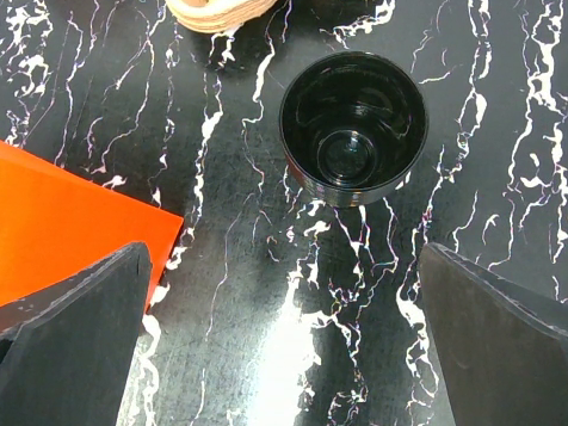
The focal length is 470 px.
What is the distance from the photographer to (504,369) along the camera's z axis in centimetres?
9.3

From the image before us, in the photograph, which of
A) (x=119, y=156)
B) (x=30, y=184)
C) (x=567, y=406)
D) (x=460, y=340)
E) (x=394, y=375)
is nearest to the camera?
(x=567, y=406)

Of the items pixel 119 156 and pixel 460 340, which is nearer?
pixel 460 340

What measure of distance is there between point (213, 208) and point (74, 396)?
12.68 inches

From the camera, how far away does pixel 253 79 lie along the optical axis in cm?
43.1

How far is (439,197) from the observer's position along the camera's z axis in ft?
1.316

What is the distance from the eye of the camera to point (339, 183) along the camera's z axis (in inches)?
14.39

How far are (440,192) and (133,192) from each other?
274 millimetres

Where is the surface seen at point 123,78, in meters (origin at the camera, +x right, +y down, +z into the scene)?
(-0.154, -0.130, 0.444)

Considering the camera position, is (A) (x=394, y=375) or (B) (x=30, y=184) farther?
(A) (x=394, y=375)

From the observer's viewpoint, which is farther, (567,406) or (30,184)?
(30,184)

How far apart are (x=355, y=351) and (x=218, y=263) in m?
0.137

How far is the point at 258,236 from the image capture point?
1.348 feet

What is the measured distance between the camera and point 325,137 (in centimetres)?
36.0

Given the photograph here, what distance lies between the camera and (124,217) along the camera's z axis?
30.6cm

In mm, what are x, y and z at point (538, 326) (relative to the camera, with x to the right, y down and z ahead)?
(45, 20, 82)

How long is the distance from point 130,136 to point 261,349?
0.226m

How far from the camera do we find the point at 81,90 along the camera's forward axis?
446mm

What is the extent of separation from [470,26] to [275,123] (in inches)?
7.94

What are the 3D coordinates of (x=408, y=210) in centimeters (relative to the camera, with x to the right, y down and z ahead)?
(10.7, -0.2, 40.2)

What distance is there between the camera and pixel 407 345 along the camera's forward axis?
0.388m

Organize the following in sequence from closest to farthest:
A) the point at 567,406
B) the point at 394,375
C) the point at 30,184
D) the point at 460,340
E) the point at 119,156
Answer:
the point at 567,406, the point at 460,340, the point at 30,184, the point at 394,375, the point at 119,156

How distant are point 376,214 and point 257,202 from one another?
4.12 inches
